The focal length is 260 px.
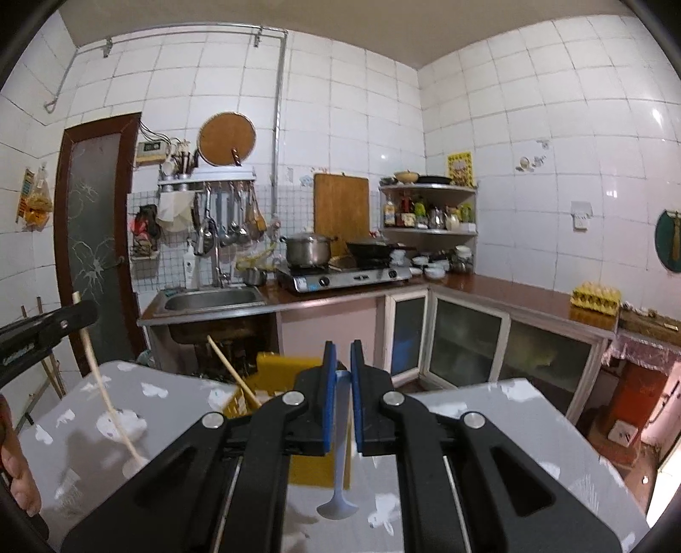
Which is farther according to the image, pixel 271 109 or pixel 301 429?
pixel 271 109

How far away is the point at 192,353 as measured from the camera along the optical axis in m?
1.445

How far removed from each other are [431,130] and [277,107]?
1.344 meters

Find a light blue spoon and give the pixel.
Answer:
(339, 460)

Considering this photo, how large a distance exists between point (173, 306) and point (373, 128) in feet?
6.008

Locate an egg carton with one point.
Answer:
(596,298)

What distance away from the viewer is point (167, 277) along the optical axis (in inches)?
51.89

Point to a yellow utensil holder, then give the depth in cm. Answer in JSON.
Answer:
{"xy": [277, 374], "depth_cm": 32.2}

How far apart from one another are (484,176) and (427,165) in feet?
1.988

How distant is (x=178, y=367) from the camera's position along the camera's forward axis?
1216mm

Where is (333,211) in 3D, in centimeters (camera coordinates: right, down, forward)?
(-5.6, -46.1, 173.7)

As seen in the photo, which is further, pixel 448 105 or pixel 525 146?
pixel 448 105

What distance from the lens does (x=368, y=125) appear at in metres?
1.776

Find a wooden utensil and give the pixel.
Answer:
(233, 371)

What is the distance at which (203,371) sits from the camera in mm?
1301

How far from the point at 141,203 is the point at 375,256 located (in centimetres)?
144.6

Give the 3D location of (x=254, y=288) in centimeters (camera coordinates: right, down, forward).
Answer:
(-46.4, 4.7, 135.6)

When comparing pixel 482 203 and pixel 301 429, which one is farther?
pixel 482 203

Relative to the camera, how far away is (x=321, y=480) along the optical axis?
0.265 meters

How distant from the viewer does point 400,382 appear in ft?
5.071

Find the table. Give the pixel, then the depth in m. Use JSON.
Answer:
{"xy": [521, 430], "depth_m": 0.320}

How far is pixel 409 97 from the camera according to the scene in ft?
6.274
